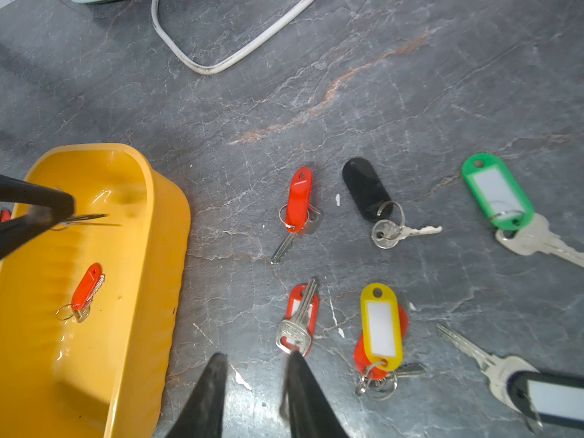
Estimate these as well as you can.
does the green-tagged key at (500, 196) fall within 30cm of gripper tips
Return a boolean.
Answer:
True
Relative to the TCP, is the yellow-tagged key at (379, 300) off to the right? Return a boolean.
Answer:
True
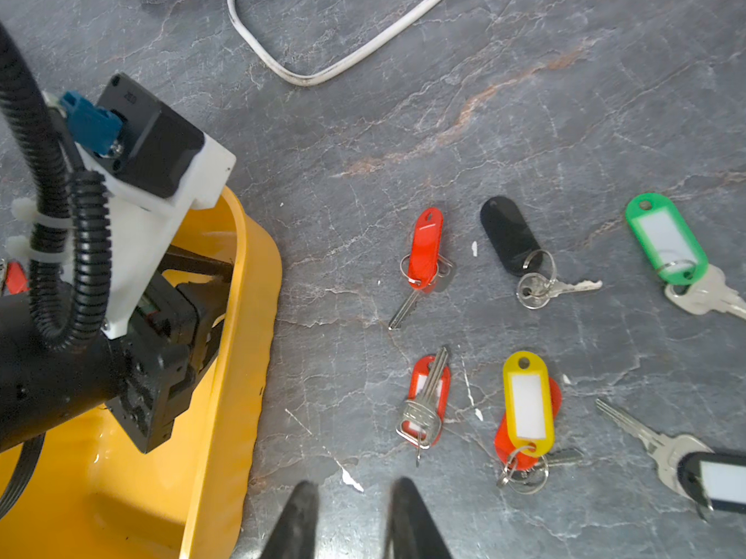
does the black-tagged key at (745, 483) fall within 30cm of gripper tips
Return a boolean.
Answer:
True
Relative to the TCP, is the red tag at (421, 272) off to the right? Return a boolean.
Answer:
True
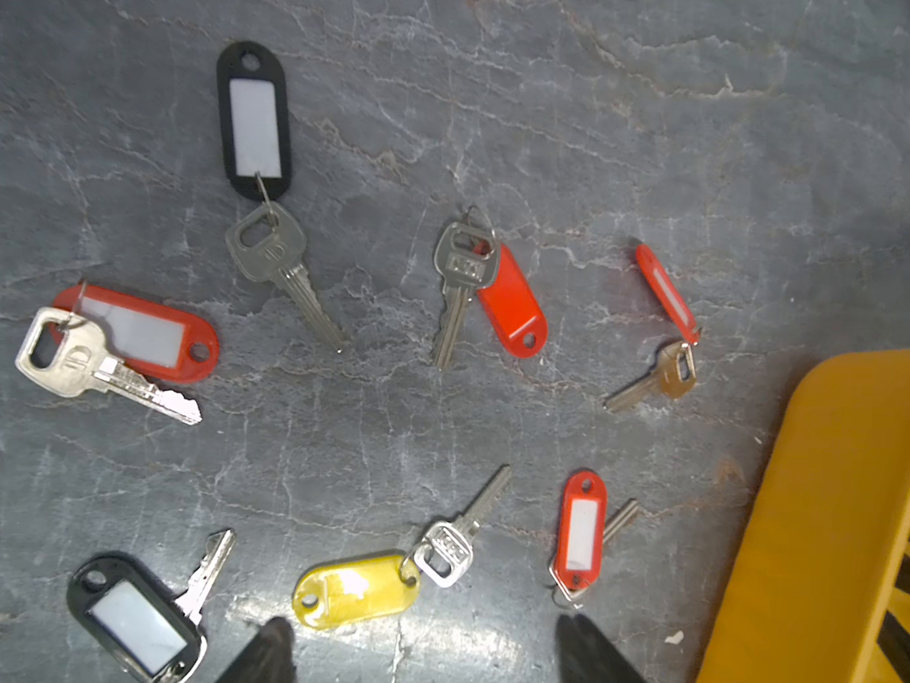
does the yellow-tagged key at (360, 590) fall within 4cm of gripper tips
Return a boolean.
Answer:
False
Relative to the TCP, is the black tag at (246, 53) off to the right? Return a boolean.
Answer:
False
